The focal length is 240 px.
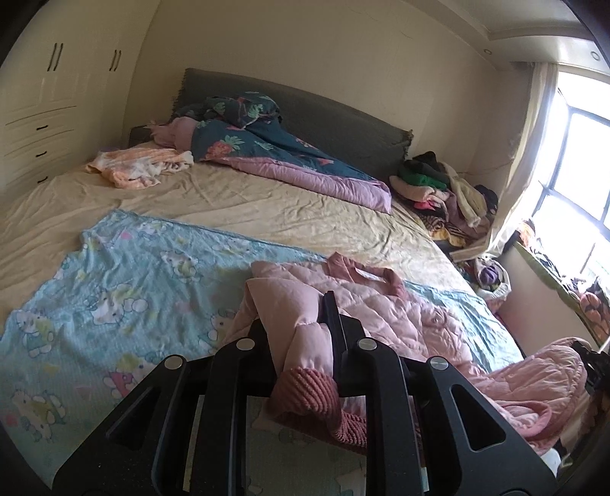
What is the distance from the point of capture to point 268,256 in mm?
594

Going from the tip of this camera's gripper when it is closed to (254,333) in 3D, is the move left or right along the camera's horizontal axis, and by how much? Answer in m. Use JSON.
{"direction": "left", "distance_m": 0.019}

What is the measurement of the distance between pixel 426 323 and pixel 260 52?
2.331m

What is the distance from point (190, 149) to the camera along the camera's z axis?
114.8 cm

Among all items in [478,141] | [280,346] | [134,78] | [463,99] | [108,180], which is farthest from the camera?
[478,141]

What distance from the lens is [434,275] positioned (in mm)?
855

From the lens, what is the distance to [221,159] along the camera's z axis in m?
1.141

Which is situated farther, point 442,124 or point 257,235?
point 442,124

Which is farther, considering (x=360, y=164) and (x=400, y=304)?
(x=360, y=164)

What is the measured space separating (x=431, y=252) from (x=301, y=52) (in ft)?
6.527

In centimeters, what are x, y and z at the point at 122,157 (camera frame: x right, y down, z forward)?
(-80.5, -37.7, 75.9)

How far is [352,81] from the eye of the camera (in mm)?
1807

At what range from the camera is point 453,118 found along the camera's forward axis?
78.78 inches

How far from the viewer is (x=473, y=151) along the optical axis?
2.172 metres

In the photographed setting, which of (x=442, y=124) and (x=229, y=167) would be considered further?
(x=442, y=124)

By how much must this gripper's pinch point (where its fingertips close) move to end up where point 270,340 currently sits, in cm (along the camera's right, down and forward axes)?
(-1.2, 0.0, -5.2)

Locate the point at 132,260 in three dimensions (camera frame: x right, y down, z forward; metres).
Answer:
(-0.374, 0.038, 0.411)

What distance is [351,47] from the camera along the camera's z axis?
1633mm

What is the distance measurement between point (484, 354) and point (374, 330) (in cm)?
44.1

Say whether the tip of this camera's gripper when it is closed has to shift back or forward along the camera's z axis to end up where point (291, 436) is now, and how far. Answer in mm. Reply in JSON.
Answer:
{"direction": "forward", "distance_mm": 108}

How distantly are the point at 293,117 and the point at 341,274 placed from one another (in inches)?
65.35

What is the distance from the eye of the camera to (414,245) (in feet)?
3.453

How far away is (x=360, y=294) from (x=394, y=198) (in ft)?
5.357

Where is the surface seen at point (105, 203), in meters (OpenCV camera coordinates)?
(-0.633, -0.124, 0.541)

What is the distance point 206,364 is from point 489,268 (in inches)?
79.66

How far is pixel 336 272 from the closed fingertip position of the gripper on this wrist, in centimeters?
43.7

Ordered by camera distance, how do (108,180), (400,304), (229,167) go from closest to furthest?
(400,304)
(108,180)
(229,167)
